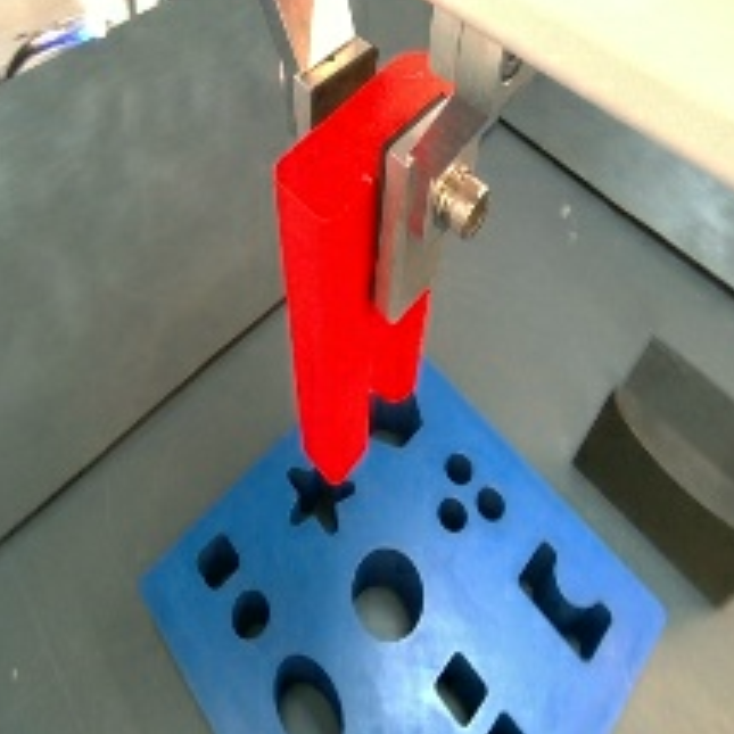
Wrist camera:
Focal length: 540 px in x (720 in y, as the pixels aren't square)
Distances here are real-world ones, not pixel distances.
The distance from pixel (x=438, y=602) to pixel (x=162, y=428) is 24.0 cm.
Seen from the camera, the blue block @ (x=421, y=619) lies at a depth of 31.9 cm.
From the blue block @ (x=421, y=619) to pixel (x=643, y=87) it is 28.7 cm.
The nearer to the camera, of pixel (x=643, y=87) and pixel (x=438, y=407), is pixel (x=643, y=87).
